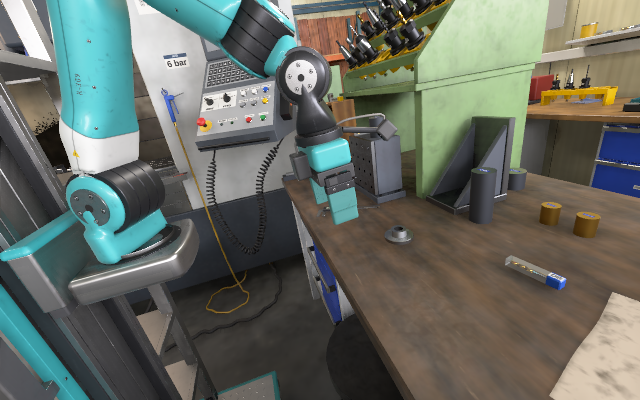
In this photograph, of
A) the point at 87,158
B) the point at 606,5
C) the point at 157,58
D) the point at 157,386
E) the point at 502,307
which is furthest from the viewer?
the point at 606,5

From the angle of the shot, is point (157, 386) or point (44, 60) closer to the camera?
point (44, 60)

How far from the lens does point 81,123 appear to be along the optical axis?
36.7cm

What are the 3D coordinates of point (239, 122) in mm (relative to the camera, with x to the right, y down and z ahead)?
(-350, -337, 1148)

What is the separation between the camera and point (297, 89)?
0.324 meters

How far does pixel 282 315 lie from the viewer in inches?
66.28

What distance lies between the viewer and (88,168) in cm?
39.2

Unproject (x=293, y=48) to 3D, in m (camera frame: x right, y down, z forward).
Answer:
(-0.032, -0.181, 0.316)

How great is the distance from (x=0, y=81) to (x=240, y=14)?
44.4cm

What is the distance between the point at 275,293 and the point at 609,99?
2700mm

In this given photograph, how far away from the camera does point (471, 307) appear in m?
0.497

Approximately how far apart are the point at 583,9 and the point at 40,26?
11.040ft

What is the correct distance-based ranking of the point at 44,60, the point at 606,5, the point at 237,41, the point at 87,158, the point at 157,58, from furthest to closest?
the point at 606,5 → the point at 157,58 → the point at 44,60 → the point at 87,158 → the point at 237,41

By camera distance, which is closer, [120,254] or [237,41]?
[237,41]

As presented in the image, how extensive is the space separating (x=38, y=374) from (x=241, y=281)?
1.663m

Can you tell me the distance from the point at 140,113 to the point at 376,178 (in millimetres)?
2465

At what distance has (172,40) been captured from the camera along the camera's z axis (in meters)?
1.450

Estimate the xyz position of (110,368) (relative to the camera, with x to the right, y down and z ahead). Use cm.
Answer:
(-43.8, 35.2, 55.1)

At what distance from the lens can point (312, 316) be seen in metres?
1.637

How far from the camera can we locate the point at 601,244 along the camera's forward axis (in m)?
0.597

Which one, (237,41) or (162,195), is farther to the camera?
(162,195)

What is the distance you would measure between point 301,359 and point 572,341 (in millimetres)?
1251

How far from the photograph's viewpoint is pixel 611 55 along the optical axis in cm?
204.5
